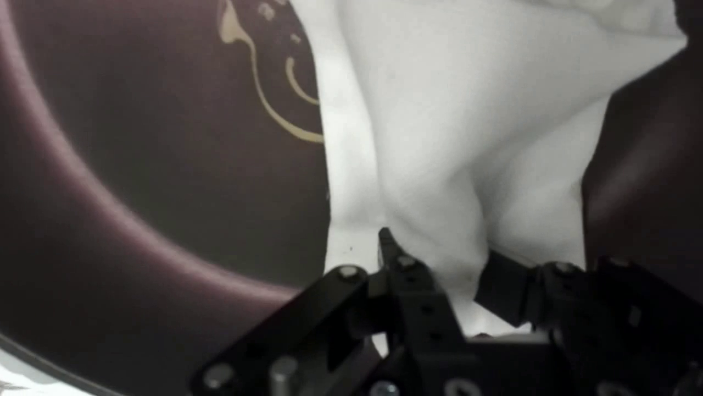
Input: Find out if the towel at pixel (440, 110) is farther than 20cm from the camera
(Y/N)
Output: N.
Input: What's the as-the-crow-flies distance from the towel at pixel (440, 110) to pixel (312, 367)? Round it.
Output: Roughly 8cm in a straight line.
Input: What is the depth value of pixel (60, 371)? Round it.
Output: Estimated at 16cm.
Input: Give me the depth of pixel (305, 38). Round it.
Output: That's 15cm.
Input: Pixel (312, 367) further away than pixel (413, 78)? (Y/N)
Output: N.
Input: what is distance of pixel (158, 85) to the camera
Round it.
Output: The camera is 16cm from pixel (158, 85).
